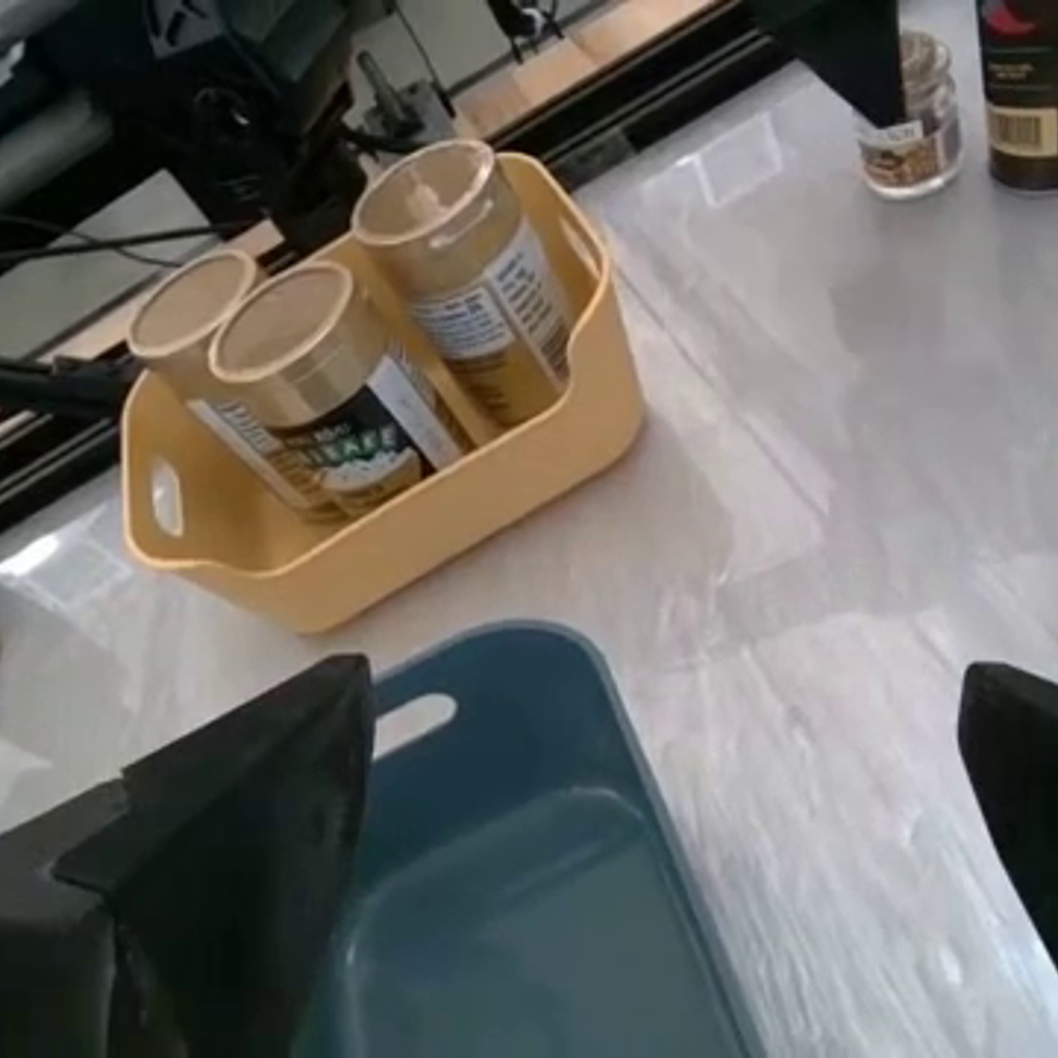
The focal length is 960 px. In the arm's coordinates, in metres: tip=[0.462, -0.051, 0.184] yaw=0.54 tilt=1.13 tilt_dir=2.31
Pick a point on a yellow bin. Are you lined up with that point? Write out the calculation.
Yellow bin: at (213, 530)
Where the gripper would land if lowered straight down: below the image
Error right in the image ≈ -0.234 m
Error up in the image ≈ 0.210 m
Image right, in the arm's axes = (cos(yaw), sin(yaw)) = (cos(0.54), sin(0.54)) = (0.858, 0.514)
Image up, in the arm's axes = (-sin(yaw), cos(yaw)) = (-0.514, 0.858)
Move = error right × image right + error up × image up = -0.234 × (0.858, 0.514) + 0.210 × (-0.514, 0.858) = (-0.309, 0.060) m
Target = tip + move = (0.462, -0.051) + (-0.309, 0.060) = (0.153, 0.009) m
Length of the move = √((-0.309)² + 0.060²) = 0.315 m
Lined up (within 0.02 m)? 0.315 ≥ 0.02, so no
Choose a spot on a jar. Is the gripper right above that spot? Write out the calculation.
Jar: at (324, 383)
Where the gripper would land if lowered straight down: below the image
Error right in the image ≈ -0.136 m
Error up in the image ≈ 0.196 m
Image right, in the arm's axes = (cos(yaw), sin(yaw)) = (cos(0.54), sin(0.54)) = (0.858, 0.514)
Image up, in the arm's axes = (-sin(yaw), cos(yaw)) = (-0.514, 0.858)
Move = error right × image right + error up × image up = -0.136 × (0.858, 0.514) + 0.196 × (-0.514, 0.858) = (-0.217, 0.098) m
Target = tip + move = (0.462, -0.051) + (-0.217, 0.098) = (0.245, 0.047) m
Length of the move = √((-0.217)² + 0.098²) = 0.238 m
Lined up (within 0.02 m)? 0.238 ≥ 0.02, so no
